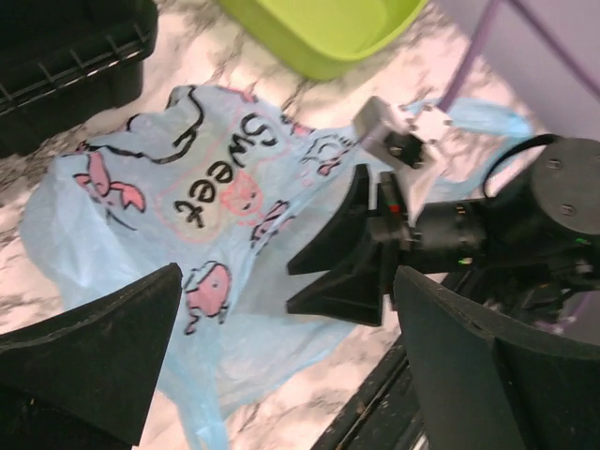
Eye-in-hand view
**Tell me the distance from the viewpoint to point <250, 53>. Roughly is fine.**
Looks like 19 in.

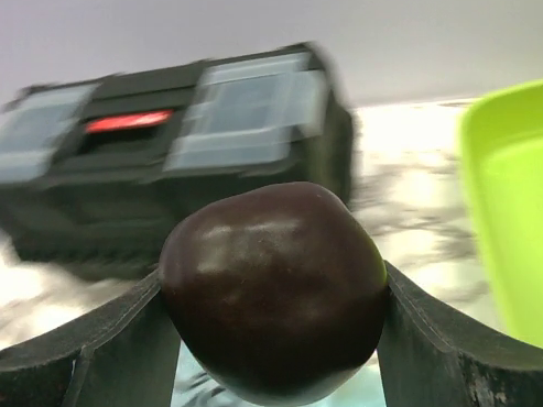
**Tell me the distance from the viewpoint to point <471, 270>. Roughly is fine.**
Looks like 18 in.

